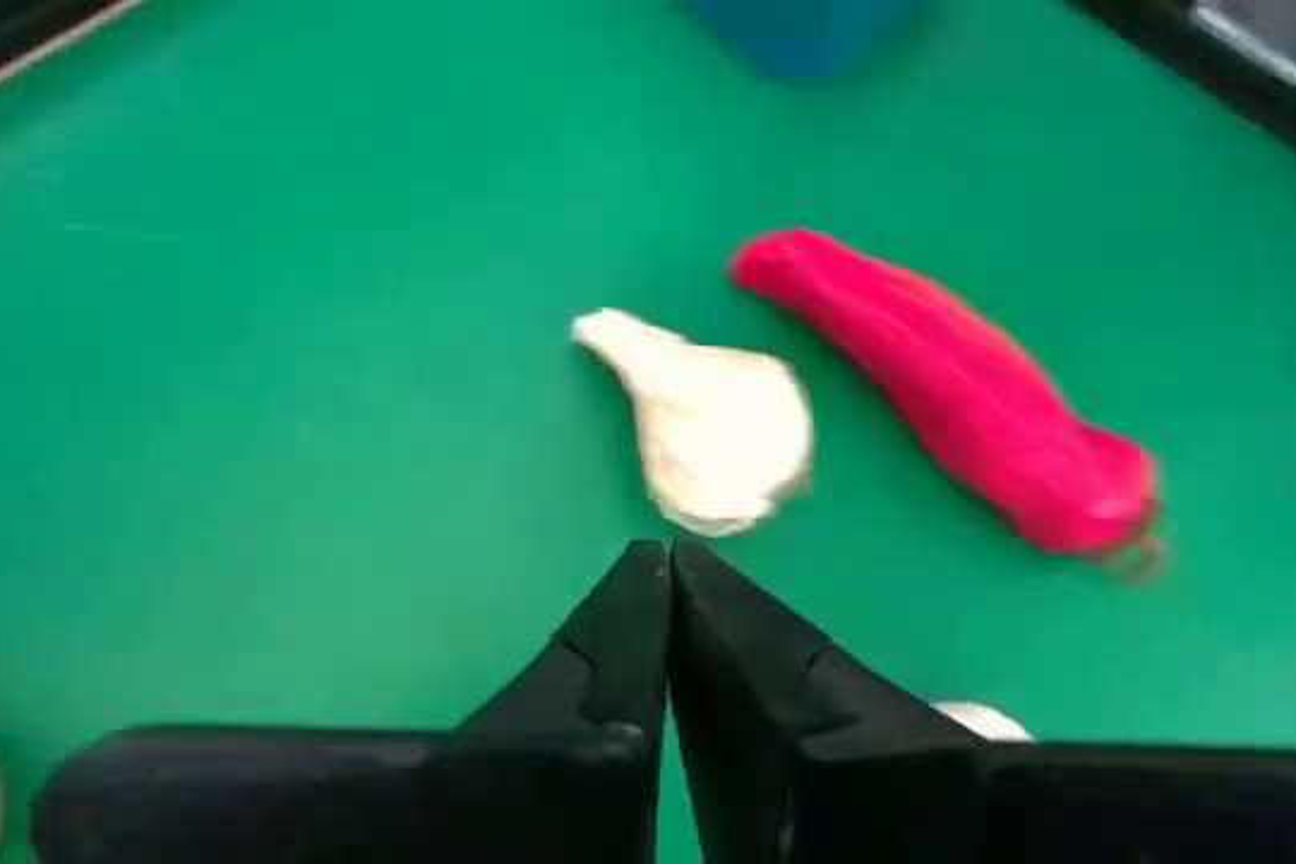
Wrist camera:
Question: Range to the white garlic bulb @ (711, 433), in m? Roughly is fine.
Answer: It's 0.18 m away.

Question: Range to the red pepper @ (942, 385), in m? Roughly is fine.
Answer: It's 0.20 m away.

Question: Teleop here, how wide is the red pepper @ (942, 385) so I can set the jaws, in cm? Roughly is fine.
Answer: That'd be about 3 cm.

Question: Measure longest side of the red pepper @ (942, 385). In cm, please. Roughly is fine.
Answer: Looks like 15 cm.

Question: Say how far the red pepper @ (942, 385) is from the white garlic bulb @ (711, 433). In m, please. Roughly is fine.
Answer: About 0.07 m.

